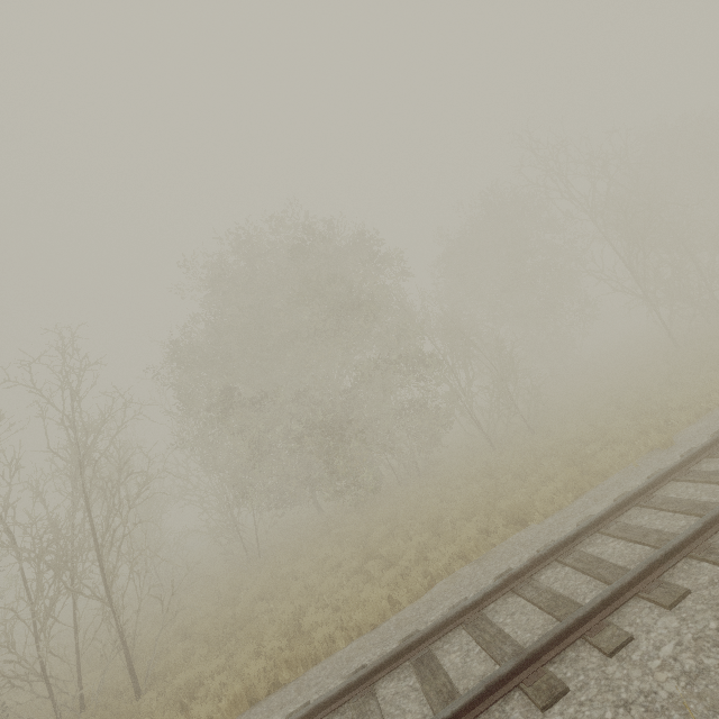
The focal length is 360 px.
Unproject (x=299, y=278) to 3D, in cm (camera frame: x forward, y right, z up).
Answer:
(1889, -316, 428)

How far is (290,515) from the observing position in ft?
80.7

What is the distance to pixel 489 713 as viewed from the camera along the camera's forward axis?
4094mm

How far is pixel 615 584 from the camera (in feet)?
15.6

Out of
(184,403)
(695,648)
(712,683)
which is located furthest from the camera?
(184,403)

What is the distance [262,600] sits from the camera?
40.3 feet

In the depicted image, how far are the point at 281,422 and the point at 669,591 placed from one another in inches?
638

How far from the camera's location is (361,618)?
7578mm

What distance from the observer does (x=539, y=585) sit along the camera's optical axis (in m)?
5.71

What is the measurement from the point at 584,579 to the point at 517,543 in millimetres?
2274

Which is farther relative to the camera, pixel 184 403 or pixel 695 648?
pixel 184 403

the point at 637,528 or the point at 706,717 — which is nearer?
the point at 706,717

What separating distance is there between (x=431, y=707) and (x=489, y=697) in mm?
767

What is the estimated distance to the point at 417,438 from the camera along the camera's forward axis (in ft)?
61.6

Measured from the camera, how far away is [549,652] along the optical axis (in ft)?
14.5

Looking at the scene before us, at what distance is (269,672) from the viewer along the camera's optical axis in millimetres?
7578

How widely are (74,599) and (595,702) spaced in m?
13.1

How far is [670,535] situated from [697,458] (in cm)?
271

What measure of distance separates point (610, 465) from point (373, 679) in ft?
26.1

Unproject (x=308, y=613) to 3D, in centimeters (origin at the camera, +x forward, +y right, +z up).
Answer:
(937, -133, -663)

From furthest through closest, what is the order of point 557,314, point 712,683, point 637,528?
point 557,314 > point 637,528 > point 712,683

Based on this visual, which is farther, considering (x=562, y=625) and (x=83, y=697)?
(x=83, y=697)

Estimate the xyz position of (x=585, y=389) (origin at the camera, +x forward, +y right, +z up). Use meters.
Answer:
(20.19, 12.71, -1.67)
